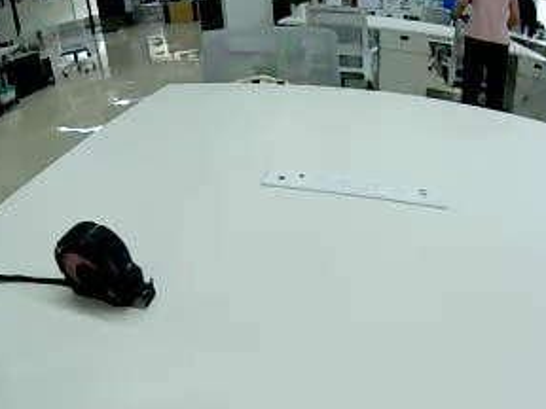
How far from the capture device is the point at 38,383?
0.304 metres

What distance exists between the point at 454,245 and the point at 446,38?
3125mm

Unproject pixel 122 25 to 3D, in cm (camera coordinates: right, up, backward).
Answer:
(-214.9, 281.6, -541.4)

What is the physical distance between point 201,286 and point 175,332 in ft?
0.227

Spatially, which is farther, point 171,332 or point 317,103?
point 317,103

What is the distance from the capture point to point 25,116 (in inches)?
147.40

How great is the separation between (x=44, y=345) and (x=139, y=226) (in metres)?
0.225

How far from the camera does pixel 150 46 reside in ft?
17.685

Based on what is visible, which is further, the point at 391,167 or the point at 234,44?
the point at 234,44

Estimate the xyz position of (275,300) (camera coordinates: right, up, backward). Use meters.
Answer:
(0.005, -0.099, -0.413)

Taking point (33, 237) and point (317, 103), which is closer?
point (33, 237)

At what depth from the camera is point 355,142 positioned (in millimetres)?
767

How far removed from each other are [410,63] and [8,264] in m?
3.116

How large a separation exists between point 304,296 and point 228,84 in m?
0.891

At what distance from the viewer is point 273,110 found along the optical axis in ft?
3.058

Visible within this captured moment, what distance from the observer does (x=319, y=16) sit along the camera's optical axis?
2.966 meters

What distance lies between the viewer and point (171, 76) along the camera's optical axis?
4.567 m

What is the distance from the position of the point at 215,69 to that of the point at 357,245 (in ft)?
3.035

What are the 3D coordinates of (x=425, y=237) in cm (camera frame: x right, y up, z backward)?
(20.6, -3.9, -50.9)

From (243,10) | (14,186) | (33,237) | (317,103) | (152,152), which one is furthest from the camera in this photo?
(243,10)

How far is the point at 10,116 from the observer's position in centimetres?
383.2

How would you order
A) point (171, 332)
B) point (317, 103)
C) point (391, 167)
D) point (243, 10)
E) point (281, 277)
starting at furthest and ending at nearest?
1. point (243, 10)
2. point (317, 103)
3. point (391, 167)
4. point (281, 277)
5. point (171, 332)

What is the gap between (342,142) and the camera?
769 millimetres
